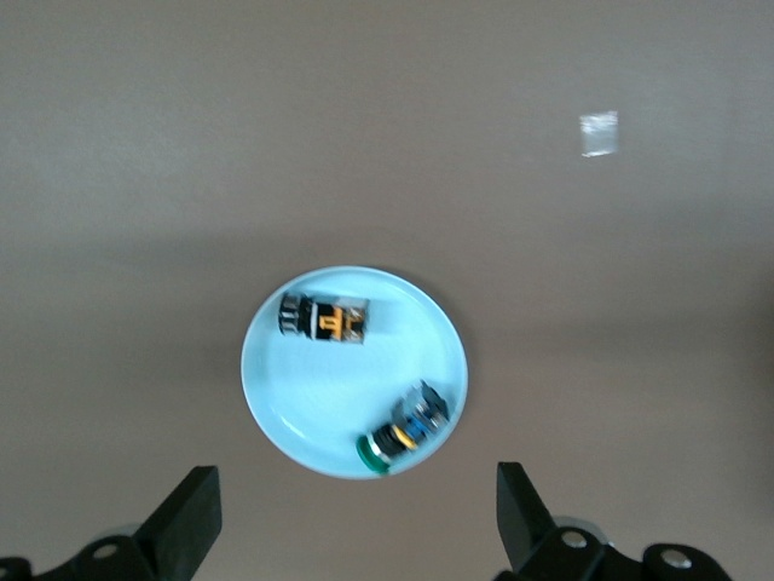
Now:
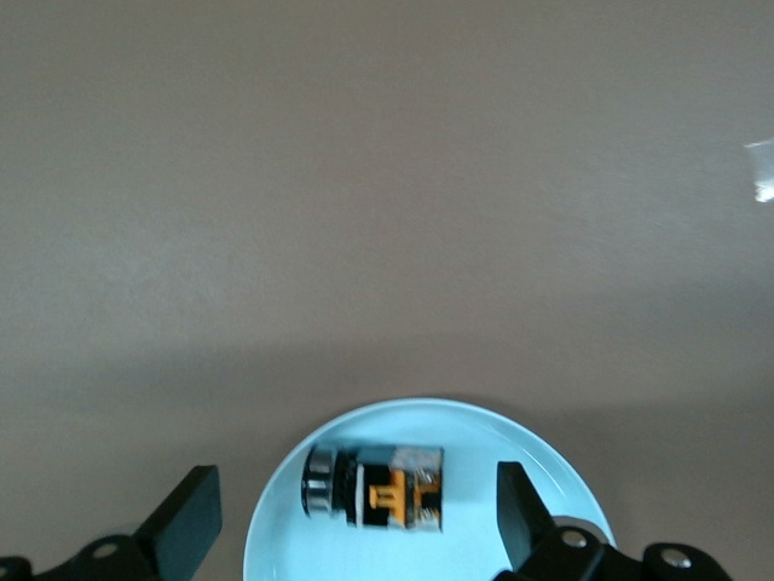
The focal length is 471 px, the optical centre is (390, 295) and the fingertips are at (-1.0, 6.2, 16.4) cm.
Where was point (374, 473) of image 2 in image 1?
[323, 308]
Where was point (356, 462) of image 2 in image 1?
[312, 302]
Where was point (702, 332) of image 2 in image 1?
[539, 238]
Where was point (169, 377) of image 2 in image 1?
[188, 244]
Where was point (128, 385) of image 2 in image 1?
[159, 249]
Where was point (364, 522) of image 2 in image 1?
[316, 337]
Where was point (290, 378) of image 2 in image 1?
[271, 249]
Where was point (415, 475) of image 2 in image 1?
[348, 311]
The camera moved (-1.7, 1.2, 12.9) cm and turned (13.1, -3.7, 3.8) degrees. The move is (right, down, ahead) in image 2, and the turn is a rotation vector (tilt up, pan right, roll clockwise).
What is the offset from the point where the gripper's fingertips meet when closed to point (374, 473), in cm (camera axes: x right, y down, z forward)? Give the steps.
Match in image 1: (323, 308)
Lens distortion: small
With the camera's turn undone = (323, 308) rotated by (-13.1, 3.7, -3.8) degrees = (357, 421)
Parallax in y = 421 - 473 = -52 px
Pixels from centre = 421 - 295 = 126 px
Depth = (focal length * move down - pixels from centre * move ahead) / parallax = (471 * 1.2 - 126 * 12.9) / (-52) = (565.2 - 1625.4) / (-52) = -1060.2 / (-52) = 20.4 cm
Right of the camera = (x - centre x) * depth / focal length = (374 - 390) * 20.4 / 471 = -0.7 cm
Down from the camera = (y - centre y) * depth / focal length = (473 - 295) * 20.4 / 471 = 7.7 cm
From the fingertips = (right, down, depth) - fingertips = (-0.7, 7.7, 20.4) - (-1.0, 6.2, 16.4) = (0.3, 1.5, 4.0) cm
Would closing now pinch that exact spot? no
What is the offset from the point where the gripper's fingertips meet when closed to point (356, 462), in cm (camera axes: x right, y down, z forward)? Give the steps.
Match in image 1: (312, 302)
Lens distortion: small
With the camera's turn undone = (312, 302) rotated by (-13.1, 3.7, -3.8) degrees = (345, 416)
Parallax in y = 416 - 462 = -46 px
Pixels from centre = 416 - 295 = 121 px
Depth = (focal length * move down - pixels from centre * move ahead) / parallax = (471 * 1.2 - 121 * 12.9) / (-46) = (565.2 - 1560.9) / (-46) = -995.7 / (-46) = 21.6 cm
Right of the camera = (x - centre x) * depth / focal length = (356 - 390) * 21.6 / 471 = -1.6 cm
Down from the camera = (y - centre y) * depth / focal length = (462 - 295) * 21.6 / 471 = 7.7 cm
From the fingertips = (right, down, depth) - fingertips = (-1.6, 7.7, 21.6) - (-1.0, 6.2, 16.4) = (-0.6, 1.5, 5.2) cm
Would closing now pinch that exact spot? no
